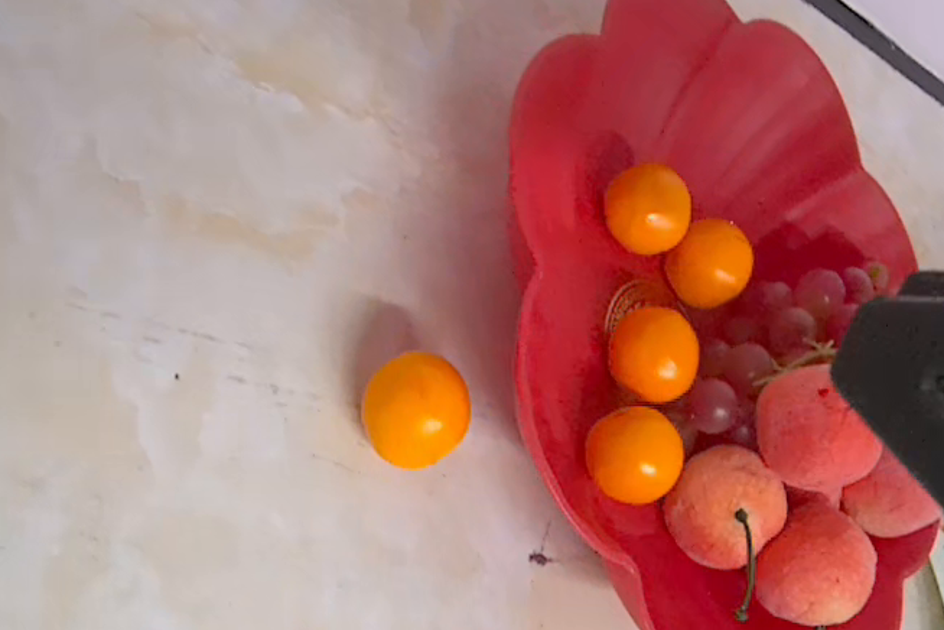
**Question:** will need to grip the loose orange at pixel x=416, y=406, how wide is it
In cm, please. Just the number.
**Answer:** 3

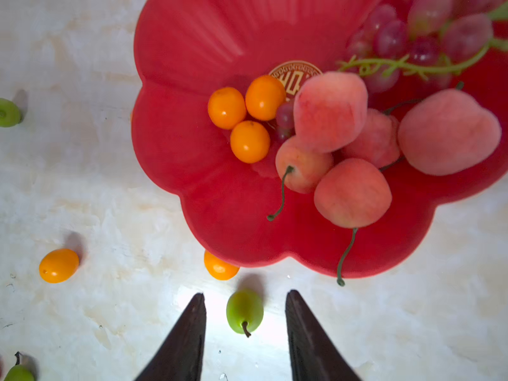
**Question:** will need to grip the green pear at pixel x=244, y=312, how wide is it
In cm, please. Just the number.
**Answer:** 3

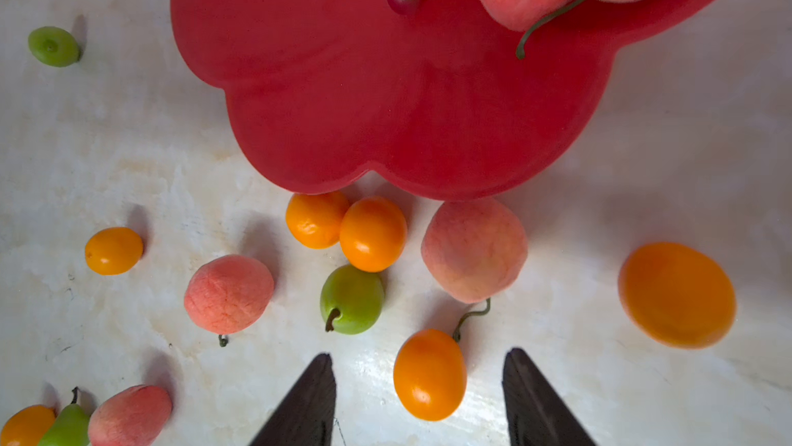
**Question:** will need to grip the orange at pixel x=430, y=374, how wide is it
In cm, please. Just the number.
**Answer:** 3

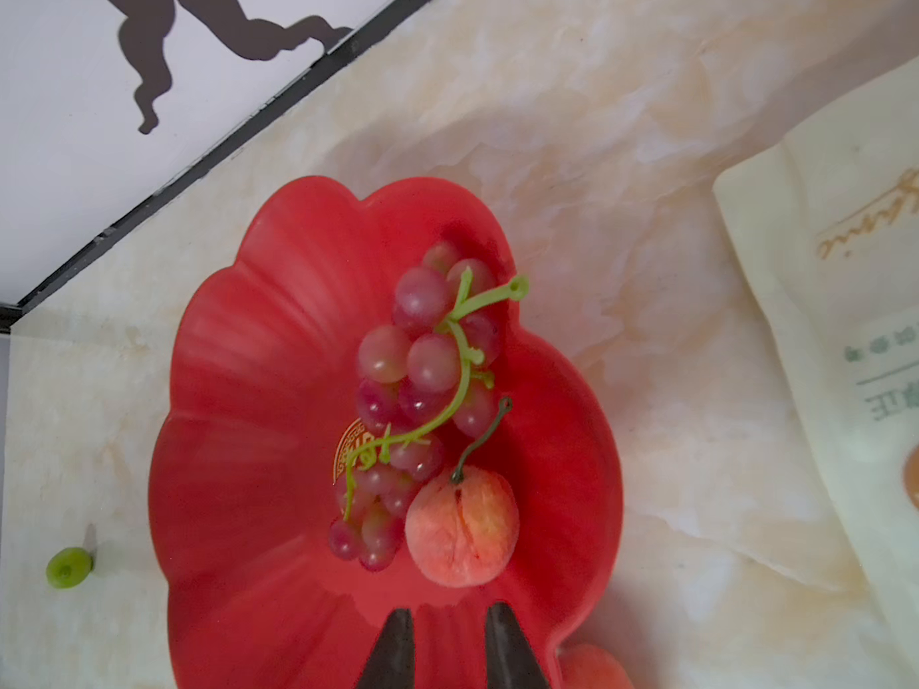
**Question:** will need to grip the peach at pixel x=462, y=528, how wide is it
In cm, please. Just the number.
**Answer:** 4

